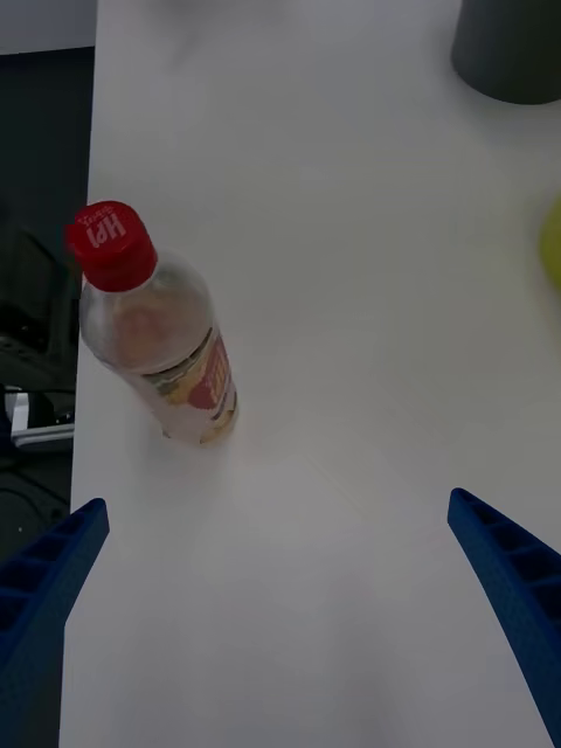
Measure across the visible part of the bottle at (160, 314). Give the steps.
Real span: about 6.1 cm
Endpoints: (106, 365), (199, 280)
Span in the image = sqrt((199 - 106)^2 + (365 - 280)^2) = 126 px
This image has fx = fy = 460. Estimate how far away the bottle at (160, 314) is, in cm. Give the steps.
Depth = focal length * real span / span in the image = 460 * 6.1 / 126 = 22.3 cm
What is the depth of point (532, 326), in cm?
39.6
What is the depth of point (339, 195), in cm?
45.4
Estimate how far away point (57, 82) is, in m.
1.663
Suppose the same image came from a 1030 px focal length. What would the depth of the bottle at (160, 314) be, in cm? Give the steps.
Depth = focal length * real span / span in the image = 1030 * 6.1 / 126 = 49.9 cm
